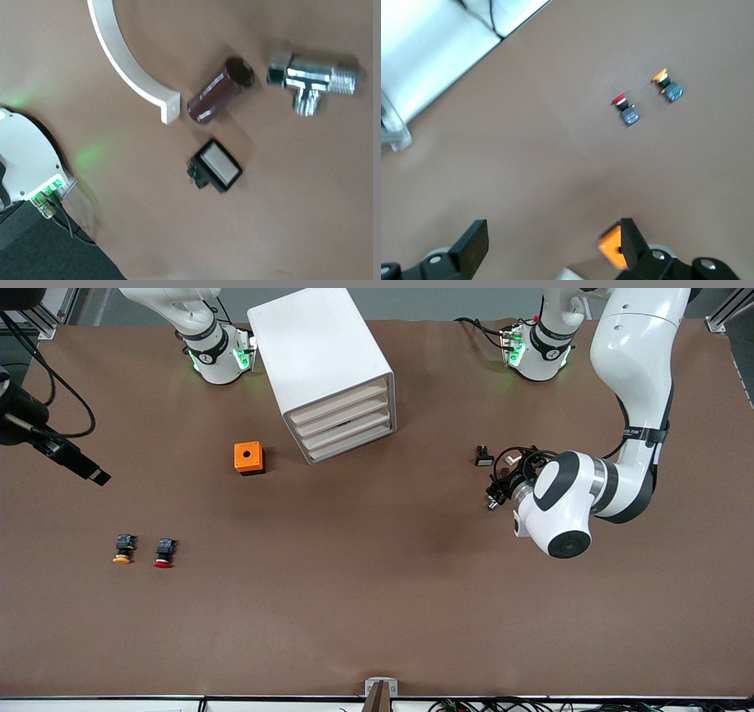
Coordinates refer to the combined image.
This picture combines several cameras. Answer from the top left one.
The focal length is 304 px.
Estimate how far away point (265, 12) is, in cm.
21.6
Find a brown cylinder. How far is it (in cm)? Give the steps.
Location: (220, 90)
Opposite edges: (193, 118), (247, 64)
Size in the image = sqrt((247 - 193)**2 + (118 - 64)**2) = 76 px
Physical size ~ 6.5 cm
Distance = focal length * physical size / size in the image = 304 * 6.5 / 76 = 26.0 cm
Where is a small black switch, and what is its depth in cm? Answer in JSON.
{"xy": [214, 168], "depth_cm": 30.7}
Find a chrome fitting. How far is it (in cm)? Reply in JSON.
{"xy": [311, 78], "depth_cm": 20.6}
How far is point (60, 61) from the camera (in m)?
0.393
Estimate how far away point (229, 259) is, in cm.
44.6
